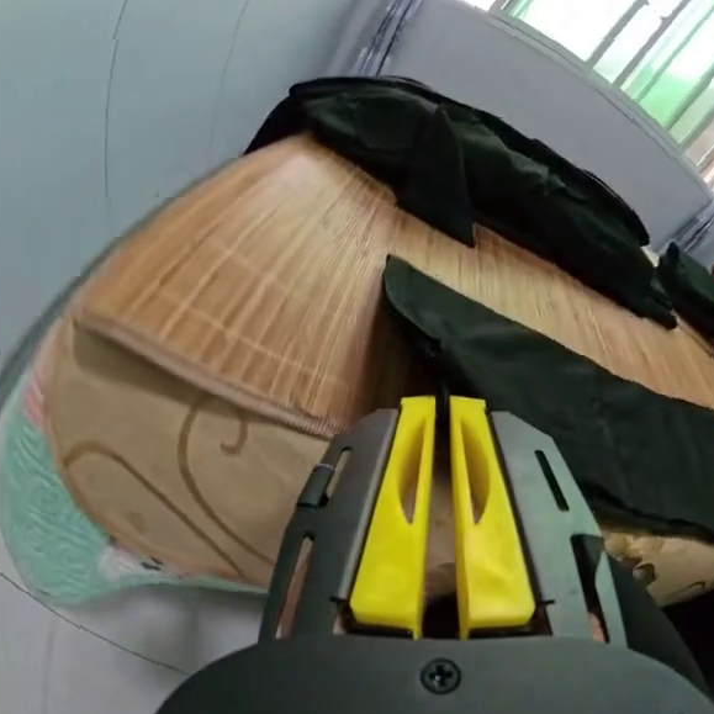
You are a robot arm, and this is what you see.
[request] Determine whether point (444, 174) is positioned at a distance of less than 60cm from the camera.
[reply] yes
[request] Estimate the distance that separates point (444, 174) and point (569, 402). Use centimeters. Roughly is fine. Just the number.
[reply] 37
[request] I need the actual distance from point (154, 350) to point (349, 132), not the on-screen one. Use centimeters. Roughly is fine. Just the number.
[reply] 43
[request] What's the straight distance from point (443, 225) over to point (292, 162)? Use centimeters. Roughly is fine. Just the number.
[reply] 22
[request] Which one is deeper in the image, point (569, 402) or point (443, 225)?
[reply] point (443, 225)
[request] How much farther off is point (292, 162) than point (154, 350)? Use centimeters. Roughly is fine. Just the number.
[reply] 21
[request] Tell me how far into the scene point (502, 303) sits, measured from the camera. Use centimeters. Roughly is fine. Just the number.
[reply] 42
